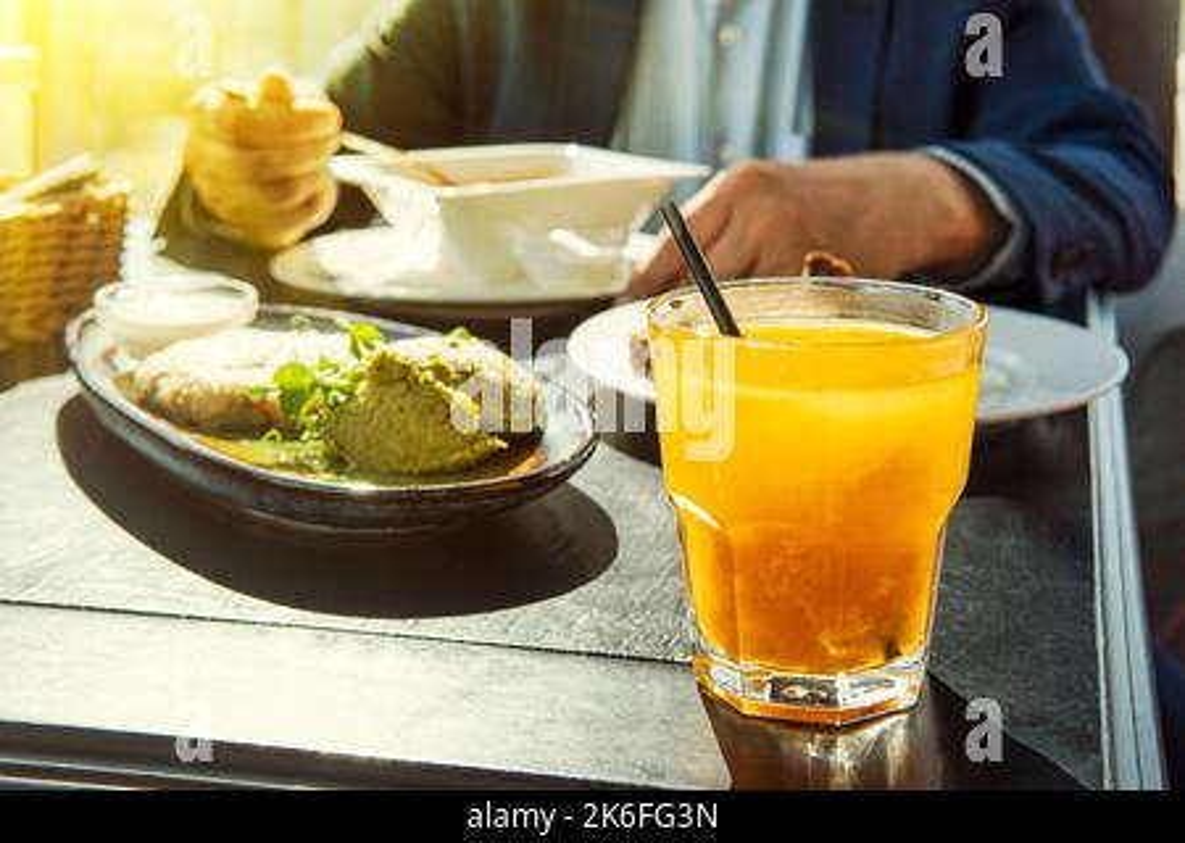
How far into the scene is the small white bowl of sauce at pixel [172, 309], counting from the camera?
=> It's about 0.98 meters away.
